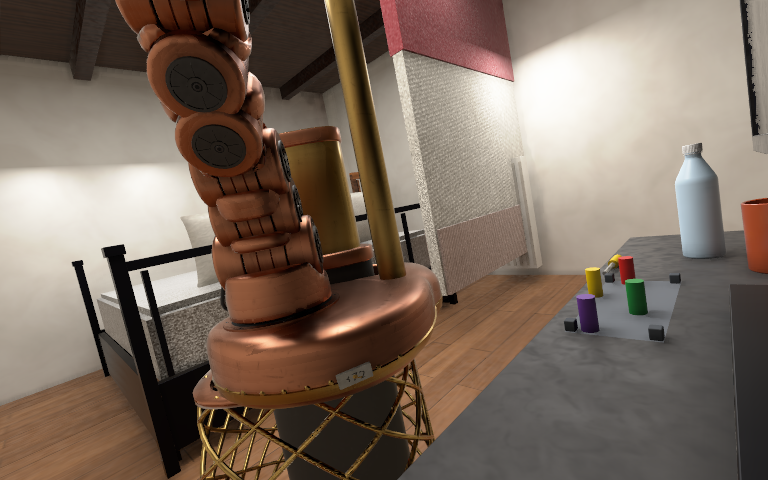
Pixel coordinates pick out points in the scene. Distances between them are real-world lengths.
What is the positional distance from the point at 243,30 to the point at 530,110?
10.668 ft

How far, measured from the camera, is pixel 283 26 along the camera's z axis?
3.129 meters

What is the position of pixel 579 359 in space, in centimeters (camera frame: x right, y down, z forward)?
(26.6, 16.2, 46.9)

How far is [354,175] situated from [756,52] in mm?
3234

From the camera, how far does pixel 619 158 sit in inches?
106.57

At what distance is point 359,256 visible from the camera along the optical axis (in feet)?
2.335

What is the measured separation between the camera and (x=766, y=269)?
0.625m

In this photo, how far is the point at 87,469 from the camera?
1582 mm

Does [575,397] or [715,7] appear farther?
[715,7]

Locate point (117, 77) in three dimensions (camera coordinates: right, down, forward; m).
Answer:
(-2.540, -1.549, 3.285)

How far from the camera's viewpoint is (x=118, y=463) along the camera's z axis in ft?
5.189

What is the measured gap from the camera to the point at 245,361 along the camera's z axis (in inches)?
16.70

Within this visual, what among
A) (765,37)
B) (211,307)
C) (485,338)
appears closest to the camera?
(765,37)

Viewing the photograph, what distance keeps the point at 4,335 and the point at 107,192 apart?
52.64 inches

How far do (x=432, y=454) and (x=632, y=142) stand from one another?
3091 millimetres

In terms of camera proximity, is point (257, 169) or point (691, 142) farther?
point (691, 142)

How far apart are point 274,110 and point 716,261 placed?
15.005 ft

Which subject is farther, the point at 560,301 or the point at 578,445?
the point at 560,301

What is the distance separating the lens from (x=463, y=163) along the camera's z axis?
2.409 metres

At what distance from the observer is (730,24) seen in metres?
2.174

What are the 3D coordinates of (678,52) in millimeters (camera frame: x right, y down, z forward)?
(2017, -1284, 2361)

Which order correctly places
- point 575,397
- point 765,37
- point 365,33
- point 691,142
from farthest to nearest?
1. point 365,33
2. point 691,142
3. point 765,37
4. point 575,397

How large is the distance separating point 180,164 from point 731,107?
460.2cm
